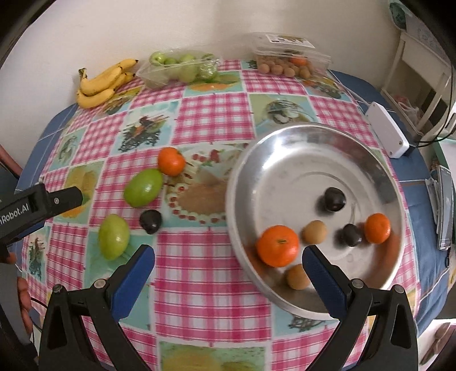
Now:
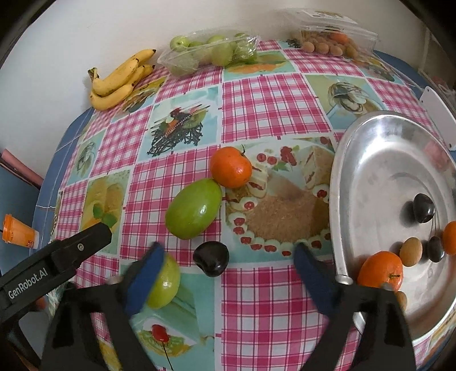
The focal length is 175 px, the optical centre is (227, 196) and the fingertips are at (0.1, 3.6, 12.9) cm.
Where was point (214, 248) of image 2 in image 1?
[152, 213]
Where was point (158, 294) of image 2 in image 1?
[111, 246]
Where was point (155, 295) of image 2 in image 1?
[109, 246]
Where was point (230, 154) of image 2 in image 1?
[169, 151]
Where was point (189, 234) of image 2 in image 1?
[138, 203]
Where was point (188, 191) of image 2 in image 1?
[140, 176]
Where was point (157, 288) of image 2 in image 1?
[111, 241]
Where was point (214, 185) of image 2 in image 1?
[157, 173]
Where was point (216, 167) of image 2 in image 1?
[159, 160]
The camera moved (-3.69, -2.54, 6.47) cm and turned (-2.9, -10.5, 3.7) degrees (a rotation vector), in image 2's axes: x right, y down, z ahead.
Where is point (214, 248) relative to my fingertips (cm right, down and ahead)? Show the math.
Match in image 1: (152, 213)
Lens distortion: small
Without the rotation = (152, 213) rotated by (2.9, 10.5, -3.7) degrees = (189, 207)
Disparity in y = 207 - 248 = -41 px
Pixels from centre = 207 - 196 = 11 px
Depth = (focal length * move down - pixels from centre * move ahead) / disparity = (175 * (-2.54) - 11 * 6.47) / (-41) = (-444.5 - 71.17) / (-41) = -515.67 / (-41) = 12.6 cm
Right of the camera ~ -1.0 cm
Down from the camera ~ 3.9 cm
Offset = (right, down, depth) - fingertips = (-1.0, 3.9, 12.6) - (0.1, 3.6, 12.9) = (-1.1, 0.3, -0.3) cm
Is that point where the fingertips would close? yes
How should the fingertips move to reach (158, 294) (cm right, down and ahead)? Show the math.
Match in image 1: (111, 246)
Lens distortion: too large to triangulate
Depth by eye ~ 11.1 cm
Right of the camera ~ -5.2 cm
Down from the camera ~ 7.5 cm
Offset = (right, down, depth) - fingertips = (-5.2, 7.5, 11.1) - (0.1, 3.6, 12.9) = (-5.3, 3.9, -1.8) cm
Is that point where the fingertips would close? no
